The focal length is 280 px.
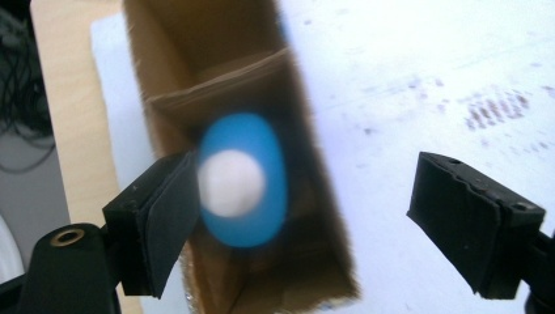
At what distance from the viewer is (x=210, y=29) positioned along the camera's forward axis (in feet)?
0.907

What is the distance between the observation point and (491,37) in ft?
1.100

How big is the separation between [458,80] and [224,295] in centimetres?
34.0

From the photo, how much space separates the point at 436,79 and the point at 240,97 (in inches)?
10.04

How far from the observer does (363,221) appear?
1.036ft

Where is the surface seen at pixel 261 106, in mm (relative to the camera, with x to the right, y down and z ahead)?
(-13, -41, 235)

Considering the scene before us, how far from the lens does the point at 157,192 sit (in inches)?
2.90

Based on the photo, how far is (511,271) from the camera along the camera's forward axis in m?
0.068

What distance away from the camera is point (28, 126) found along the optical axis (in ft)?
3.172

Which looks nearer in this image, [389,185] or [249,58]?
[389,185]

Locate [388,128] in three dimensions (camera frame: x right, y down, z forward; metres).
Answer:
(0.129, -0.032, 0.328)

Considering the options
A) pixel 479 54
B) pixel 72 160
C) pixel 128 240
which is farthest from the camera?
pixel 72 160

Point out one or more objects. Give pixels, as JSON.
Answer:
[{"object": "cardboard wall", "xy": [314, 196]}]

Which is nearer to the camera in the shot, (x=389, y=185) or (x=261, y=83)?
(x=261, y=83)

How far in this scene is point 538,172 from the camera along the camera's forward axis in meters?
0.312

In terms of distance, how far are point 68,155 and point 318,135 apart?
1.035 ft

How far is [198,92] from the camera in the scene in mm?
181

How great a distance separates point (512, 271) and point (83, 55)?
467 mm
